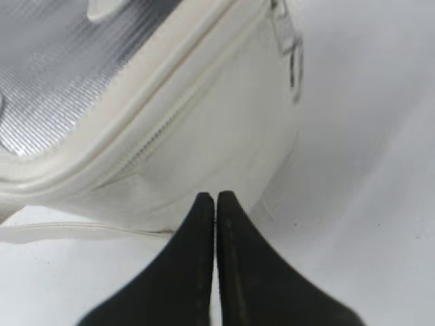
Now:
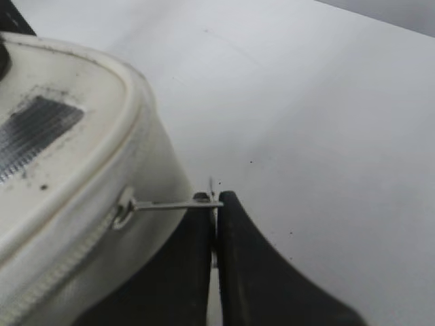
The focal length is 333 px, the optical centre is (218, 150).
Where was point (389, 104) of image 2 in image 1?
out of view
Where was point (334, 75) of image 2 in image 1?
out of view
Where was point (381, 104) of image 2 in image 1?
out of view
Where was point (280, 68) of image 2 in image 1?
out of view
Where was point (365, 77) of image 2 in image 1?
out of view
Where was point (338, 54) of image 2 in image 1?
out of view
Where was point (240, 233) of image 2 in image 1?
on the gripper
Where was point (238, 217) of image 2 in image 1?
on the gripper
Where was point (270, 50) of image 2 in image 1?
out of view
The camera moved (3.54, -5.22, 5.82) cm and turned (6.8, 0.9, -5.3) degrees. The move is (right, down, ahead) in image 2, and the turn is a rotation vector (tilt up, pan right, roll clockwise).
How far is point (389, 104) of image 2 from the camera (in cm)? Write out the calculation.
Match in image 1: out of view, so can't triangulate
Depth by eye ≈ 24.1 cm
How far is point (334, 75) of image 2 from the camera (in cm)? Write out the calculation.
Match in image 1: out of view, so can't triangulate
Depth by eye ≈ 26.9 cm
